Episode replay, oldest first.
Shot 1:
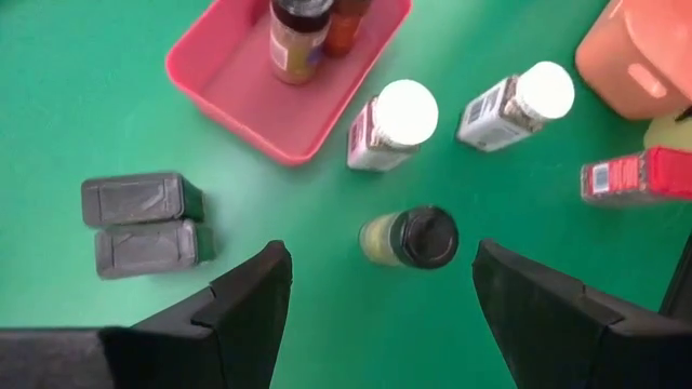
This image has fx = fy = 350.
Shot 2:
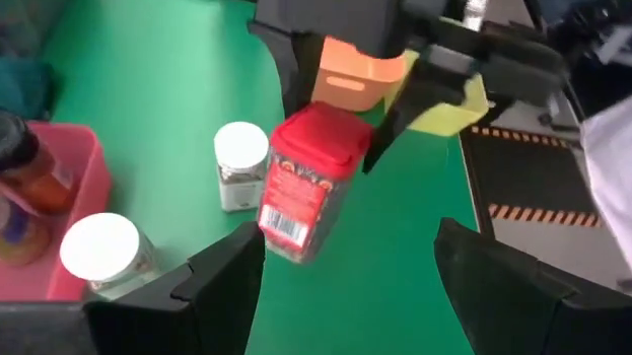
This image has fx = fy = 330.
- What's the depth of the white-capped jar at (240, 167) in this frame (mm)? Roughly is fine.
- 271 millimetres
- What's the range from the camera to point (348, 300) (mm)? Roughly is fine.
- 346 millimetres
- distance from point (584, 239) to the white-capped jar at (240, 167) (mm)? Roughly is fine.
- 1852 millimetres
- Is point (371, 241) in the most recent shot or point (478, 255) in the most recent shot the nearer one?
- point (478, 255) in the most recent shot
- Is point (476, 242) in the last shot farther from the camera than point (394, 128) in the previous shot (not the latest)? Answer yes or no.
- no
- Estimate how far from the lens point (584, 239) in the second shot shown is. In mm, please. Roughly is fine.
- 1522 millimetres
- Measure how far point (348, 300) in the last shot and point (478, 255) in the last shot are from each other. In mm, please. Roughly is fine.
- 288 millimetres
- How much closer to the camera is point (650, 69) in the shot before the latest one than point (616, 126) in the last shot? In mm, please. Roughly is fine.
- 1333 millimetres
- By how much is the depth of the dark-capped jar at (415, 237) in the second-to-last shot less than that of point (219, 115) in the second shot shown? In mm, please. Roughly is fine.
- 180 millimetres
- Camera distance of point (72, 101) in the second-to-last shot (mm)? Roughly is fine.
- 292 millimetres
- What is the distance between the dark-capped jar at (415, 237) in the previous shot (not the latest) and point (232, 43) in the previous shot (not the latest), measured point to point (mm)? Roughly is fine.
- 239 millimetres
